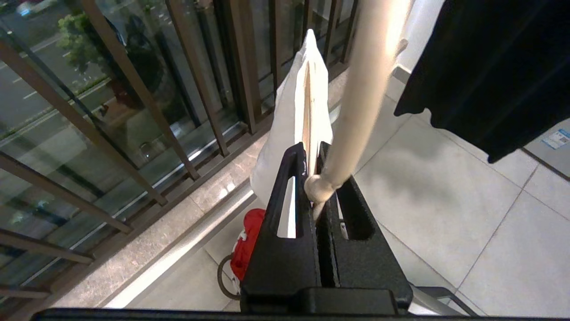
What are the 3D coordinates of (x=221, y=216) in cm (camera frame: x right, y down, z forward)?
(-25.8, 21.4, 117.7)

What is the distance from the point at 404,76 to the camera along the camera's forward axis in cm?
156.1

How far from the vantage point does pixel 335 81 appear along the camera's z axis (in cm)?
129.3

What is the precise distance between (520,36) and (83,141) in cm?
94.9

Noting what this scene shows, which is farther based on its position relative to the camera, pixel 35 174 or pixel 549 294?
pixel 549 294

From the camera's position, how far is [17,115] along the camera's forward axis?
1.658 ft

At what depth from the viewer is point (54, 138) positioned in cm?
58.4

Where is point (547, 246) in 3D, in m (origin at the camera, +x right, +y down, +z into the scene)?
(1.127, 0.353, 1.236)

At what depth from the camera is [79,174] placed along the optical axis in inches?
27.08

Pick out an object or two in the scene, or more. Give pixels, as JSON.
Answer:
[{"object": "hanger", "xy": [365, 89]}, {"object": "laundry basket", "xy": [221, 278]}, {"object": "garment", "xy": [290, 111]}, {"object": "red cloth", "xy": [249, 240]}]

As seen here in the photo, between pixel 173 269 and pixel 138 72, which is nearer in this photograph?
pixel 138 72

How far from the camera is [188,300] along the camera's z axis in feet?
3.56

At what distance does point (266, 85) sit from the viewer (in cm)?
100.7

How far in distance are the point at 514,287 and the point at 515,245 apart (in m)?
0.18

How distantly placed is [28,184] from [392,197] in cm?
124.6

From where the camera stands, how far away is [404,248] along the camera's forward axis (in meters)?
1.21

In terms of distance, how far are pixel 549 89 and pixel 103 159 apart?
1033 millimetres

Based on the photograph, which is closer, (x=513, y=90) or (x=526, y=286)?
(x=513, y=90)
